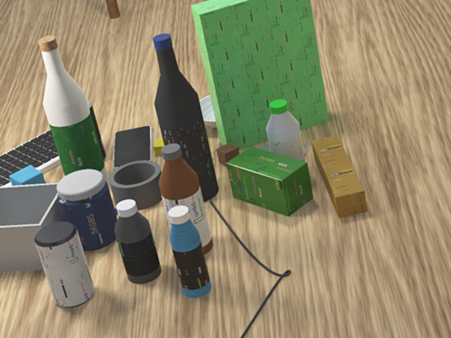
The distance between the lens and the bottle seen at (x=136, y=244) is 1.6 meters.
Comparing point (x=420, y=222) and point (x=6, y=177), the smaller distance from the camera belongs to point (x=420, y=222).
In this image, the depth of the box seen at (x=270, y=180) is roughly 1.7 meters.
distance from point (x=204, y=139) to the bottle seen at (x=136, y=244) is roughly 0.3 meters
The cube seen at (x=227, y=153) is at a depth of 1.9 meters.
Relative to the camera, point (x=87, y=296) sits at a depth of 1.6 meters.
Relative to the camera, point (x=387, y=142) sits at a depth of 1.9 meters.
